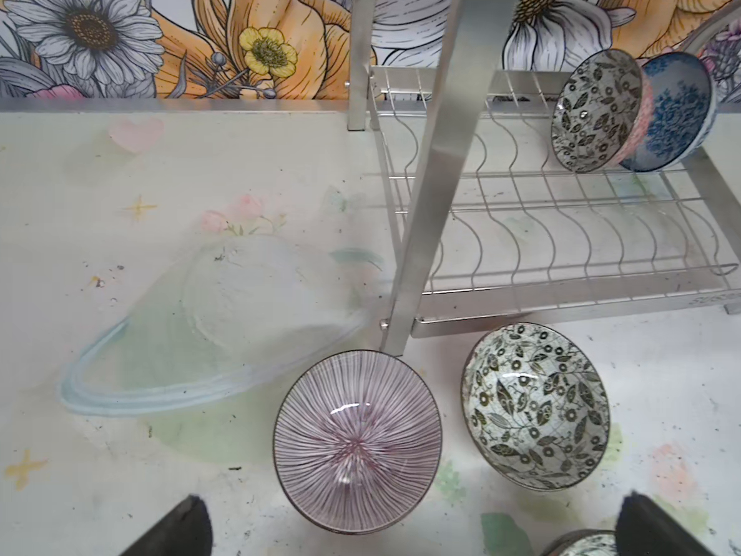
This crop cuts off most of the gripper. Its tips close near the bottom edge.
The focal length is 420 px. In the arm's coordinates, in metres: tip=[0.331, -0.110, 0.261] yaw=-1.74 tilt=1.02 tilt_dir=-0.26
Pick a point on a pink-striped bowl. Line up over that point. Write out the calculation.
Pink-striped bowl: pixel (359, 415)
Going straight down, the gripper lands at: (361, 550)
Gap right in the image ≈ -0.009 m
Gap up in the image ≈ 0.086 m
Image right, in the arm's axes = (cos(yaw), sin(yaw)) = (cos(-1.74), sin(-1.74)) = (-0.168, -0.986)
Image up, in the arm's axes = (-sin(yaw), cos(yaw)) = (0.986, -0.168)
Move = gap right × image right + gap up × image up = -0.009 × (-0.168, -0.986) + 0.086 × (0.986, -0.168) = (0.086, -0.006) m
New position = tip + move = (0.331, -0.110) + (0.086, -0.006) = (0.417, -0.116) m
Distance to move = √(0.086² + (-0.006)²) = 0.086 m
Lined up before the move (within 0.02 m)? 0.086 ≥ 0.02, so no
